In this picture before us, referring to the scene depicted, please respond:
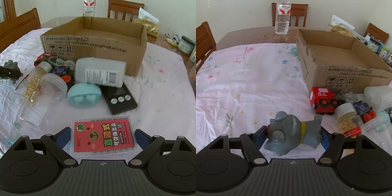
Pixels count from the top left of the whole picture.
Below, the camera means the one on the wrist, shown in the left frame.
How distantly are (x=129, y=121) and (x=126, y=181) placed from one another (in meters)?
0.105

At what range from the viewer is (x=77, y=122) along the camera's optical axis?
0.140m

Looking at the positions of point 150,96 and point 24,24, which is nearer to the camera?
point 150,96

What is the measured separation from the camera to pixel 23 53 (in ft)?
1.024

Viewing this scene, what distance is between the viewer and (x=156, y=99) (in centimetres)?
21.1

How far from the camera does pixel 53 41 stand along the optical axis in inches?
8.95

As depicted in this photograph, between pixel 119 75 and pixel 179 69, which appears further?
pixel 179 69

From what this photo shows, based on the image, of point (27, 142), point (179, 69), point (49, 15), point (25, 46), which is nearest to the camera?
point (27, 142)

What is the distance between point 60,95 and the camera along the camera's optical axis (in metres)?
0.197

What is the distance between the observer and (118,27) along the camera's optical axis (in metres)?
0.366

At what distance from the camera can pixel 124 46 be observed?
0.192m

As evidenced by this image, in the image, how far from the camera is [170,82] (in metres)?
0.246

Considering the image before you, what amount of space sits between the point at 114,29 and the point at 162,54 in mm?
208

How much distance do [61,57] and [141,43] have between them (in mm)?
251

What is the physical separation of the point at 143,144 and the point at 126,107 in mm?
89

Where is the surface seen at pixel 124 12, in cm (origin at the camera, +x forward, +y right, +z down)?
(93.9, 27.5, -94.5)

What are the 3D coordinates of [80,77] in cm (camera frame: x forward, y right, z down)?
(19.6, -3.2, -3.7)
